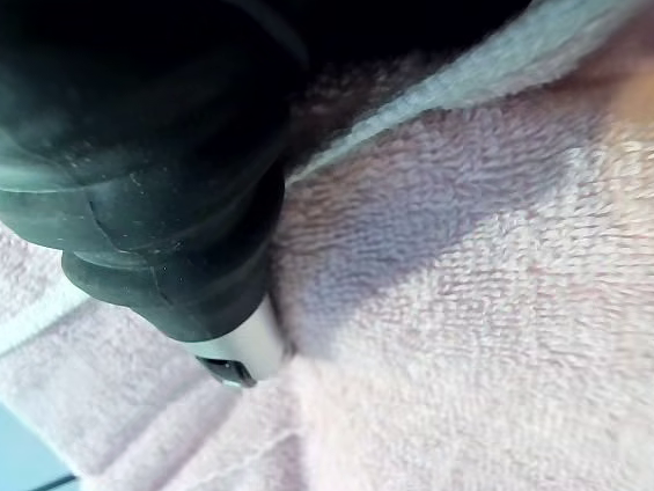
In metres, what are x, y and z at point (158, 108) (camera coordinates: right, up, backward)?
(-0.026, 0.021, -0.053)

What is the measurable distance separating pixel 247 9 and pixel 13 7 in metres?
0.029

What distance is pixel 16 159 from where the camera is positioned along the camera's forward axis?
4.9 centimetres

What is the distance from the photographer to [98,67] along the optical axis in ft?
0.137

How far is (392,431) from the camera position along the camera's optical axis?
0.347 ft

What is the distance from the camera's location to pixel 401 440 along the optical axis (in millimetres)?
106

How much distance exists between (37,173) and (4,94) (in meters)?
0.015

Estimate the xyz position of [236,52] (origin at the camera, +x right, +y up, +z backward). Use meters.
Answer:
(-0.015, 0.031, -0.057)

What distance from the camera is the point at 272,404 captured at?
11.4cm

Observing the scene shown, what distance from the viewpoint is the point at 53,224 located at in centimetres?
5.4

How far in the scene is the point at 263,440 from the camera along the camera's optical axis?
116mm

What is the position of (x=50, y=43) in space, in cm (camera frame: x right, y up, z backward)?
(-3.2, 2.4, -3.9)

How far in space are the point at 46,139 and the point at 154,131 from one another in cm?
1.4

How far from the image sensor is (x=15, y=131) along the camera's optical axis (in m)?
0.044

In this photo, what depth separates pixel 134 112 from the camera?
1.96 inches
